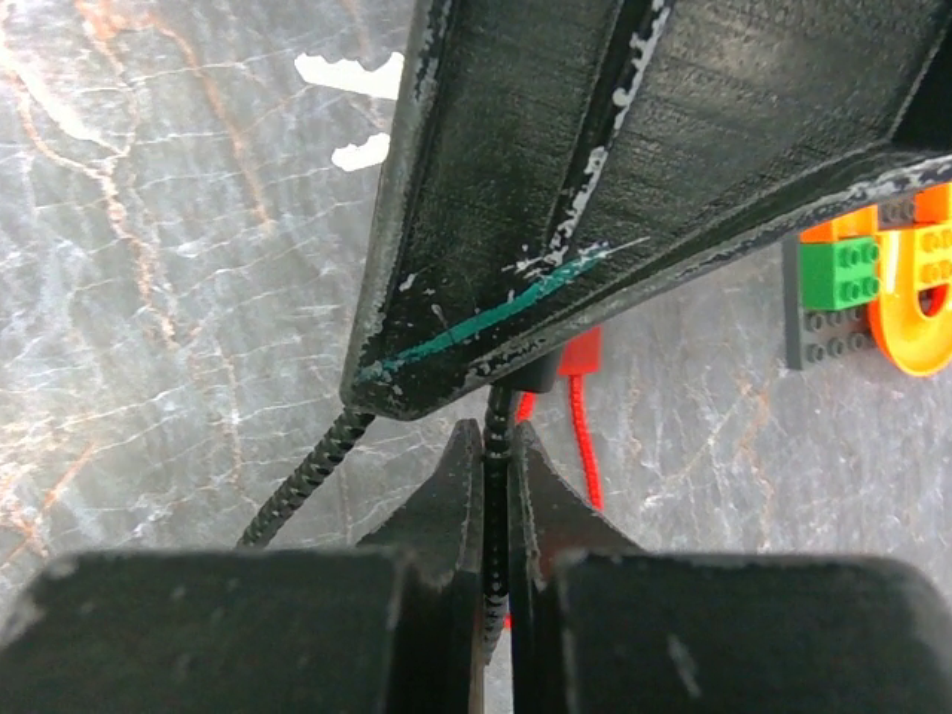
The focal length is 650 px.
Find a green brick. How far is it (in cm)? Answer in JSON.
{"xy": [839, 264], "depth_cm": 29.7}
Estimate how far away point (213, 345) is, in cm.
20.1
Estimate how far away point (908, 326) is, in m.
0.331
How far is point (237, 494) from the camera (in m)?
0.209
